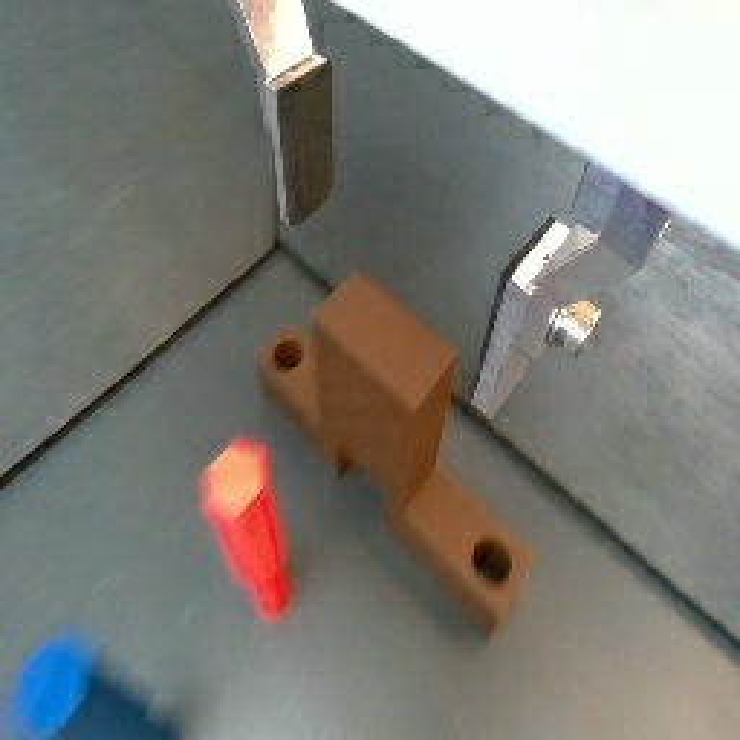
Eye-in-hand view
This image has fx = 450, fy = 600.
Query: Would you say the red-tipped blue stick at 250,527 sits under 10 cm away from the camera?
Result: No.
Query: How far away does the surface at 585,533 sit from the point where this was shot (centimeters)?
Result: 26.1 cm or so.
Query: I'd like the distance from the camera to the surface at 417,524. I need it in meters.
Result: 0.232 m, roughly.
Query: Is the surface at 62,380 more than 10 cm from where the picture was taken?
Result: Yes.
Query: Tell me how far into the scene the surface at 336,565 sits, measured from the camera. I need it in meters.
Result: Depth: 0.252 m.
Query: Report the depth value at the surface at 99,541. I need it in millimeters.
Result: 257 mm from the camera.
